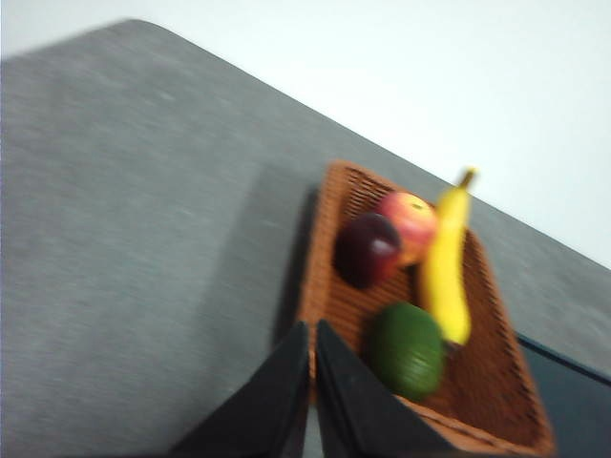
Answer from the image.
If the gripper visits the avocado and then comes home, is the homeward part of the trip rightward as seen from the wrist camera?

No.

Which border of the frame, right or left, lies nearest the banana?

Right.

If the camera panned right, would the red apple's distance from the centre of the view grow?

No.

